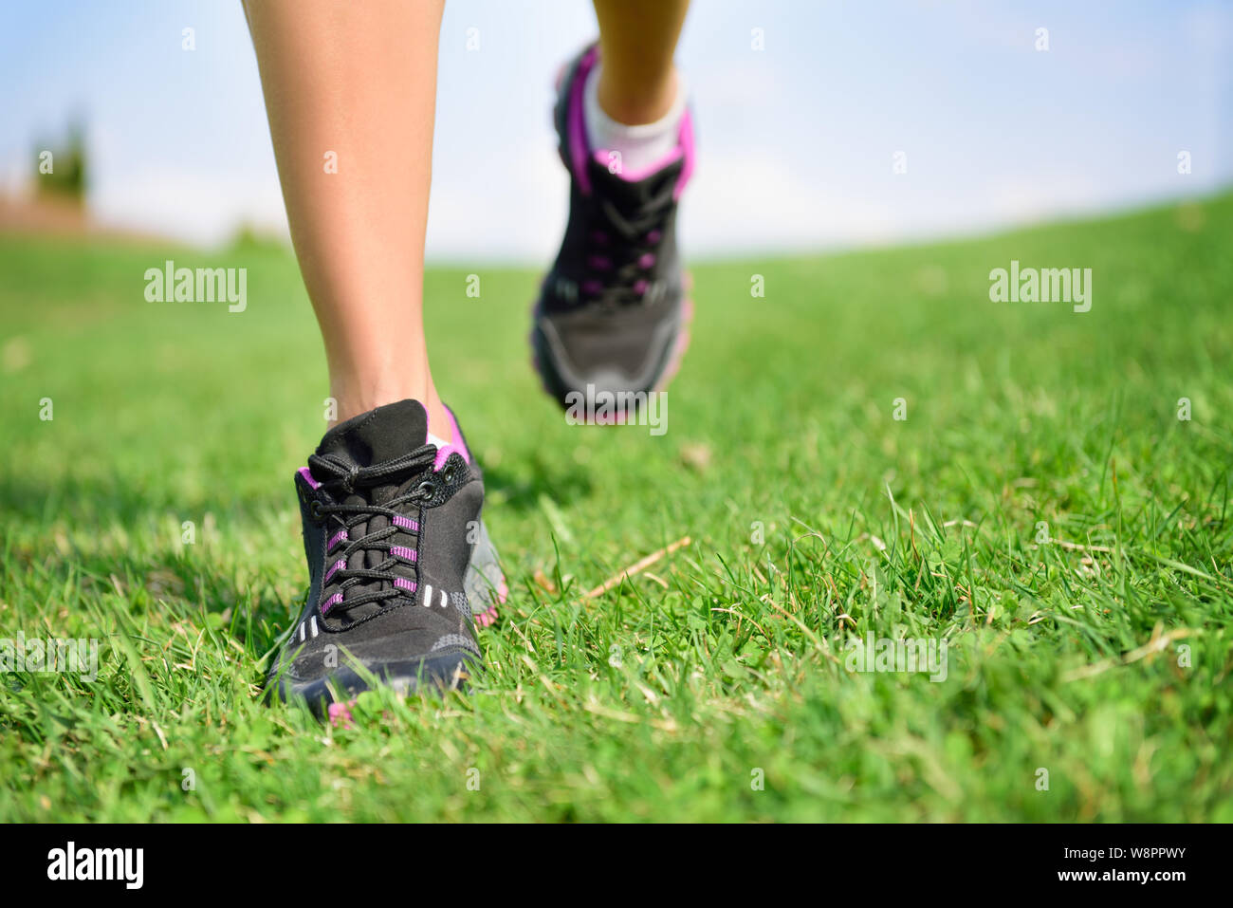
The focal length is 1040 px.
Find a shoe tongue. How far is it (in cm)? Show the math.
Pixel: (369, 452)
Edge pixels: (358, 620), (386, 405)
Apparent size = √((386 − 358)² + (620 − 405)²) = 217 px
Physical size ≈ 9.9 cm
Distance from the camera = focal length × physical size / apparent size = 1040 × 9.9 / 217 = 47.4 cm
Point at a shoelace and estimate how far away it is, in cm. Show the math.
Pixel: (364, 514)
Edge pixels: (353, 607), (381, 463)
Apparent size = √((381 − 353)² + (607 − 463)²) = 147 px
Physical size ≈ 6.8 cm
Distance from the camera = focal length × physical size / apparent size = 1040 × 6.8 / 147 = 48.1 cm
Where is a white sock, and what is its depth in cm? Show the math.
Pixel: (632, 137)
Edge pixels: (583, 112), (676, 144)
Apparent size = √((676 − 583)² + (144 − 112)²) = 98 px
Physical size ≈ 6.0 cm
Distance from the camera = focal length × physical size / apparent size = 1040 × 6.0 / 98 = 63.7 cm
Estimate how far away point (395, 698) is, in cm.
42.3
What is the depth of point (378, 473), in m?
0.479
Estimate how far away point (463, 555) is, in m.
0.498
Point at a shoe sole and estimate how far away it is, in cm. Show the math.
Pixel: (667, 365)
Edge pixels: (531, 362), (690, 336)
Apparent size = √((690 − 531)² + (362 − 336)²) = 161 px
Physical size ≈ 10.9 cm
Distance from the camera = focal length × physical size / apparent size = 1040 × 10.9 / 161 = 70.4 cm
